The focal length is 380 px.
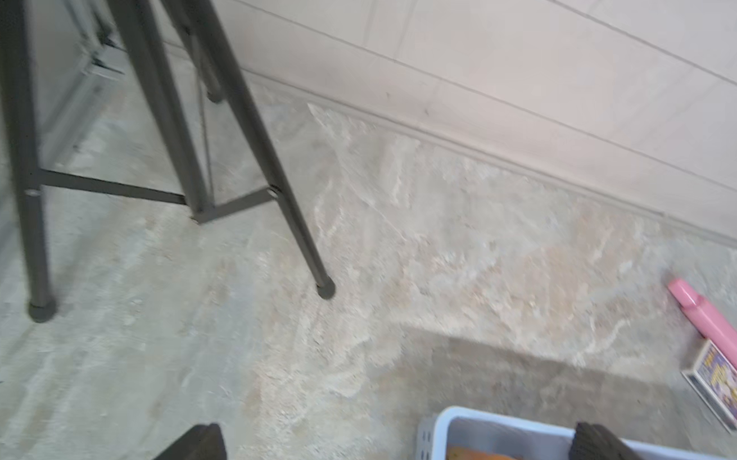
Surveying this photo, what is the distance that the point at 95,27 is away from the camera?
43.0 centimetres

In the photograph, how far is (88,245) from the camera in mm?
359

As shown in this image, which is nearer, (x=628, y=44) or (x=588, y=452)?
(x=588, y=452)

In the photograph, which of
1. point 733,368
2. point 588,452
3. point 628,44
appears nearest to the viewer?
point 588,452

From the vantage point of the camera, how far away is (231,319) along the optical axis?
1.179 ft

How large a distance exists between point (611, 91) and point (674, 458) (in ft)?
1.13

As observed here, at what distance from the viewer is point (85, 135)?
39.5cm

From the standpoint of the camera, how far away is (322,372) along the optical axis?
1.178 ft

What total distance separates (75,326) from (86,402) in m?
0.06

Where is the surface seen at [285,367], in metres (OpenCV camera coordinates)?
(-0.073, 0.117, 0.354)

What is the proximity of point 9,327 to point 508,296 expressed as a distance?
458 millimetres

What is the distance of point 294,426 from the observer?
339 millimetres

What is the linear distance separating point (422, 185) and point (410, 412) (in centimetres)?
23.6

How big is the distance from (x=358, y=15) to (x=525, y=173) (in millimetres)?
286

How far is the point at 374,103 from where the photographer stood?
1.597ft

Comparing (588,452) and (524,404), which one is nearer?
(588,452)

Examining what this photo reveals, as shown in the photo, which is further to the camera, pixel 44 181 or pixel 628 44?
pixel 628 44

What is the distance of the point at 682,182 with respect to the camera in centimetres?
48.5

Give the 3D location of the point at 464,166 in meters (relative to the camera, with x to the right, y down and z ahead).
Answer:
(0.126, -0.077, 0.480)

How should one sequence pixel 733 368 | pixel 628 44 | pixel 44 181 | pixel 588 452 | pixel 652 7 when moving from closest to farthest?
pixel 588 452
pixel 44 181
pixel 652 7
pixel 628 44
pixel 733 368

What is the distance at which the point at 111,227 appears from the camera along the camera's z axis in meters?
0.37

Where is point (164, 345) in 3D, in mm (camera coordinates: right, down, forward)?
(-172, 92, 342)

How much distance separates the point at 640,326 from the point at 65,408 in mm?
593
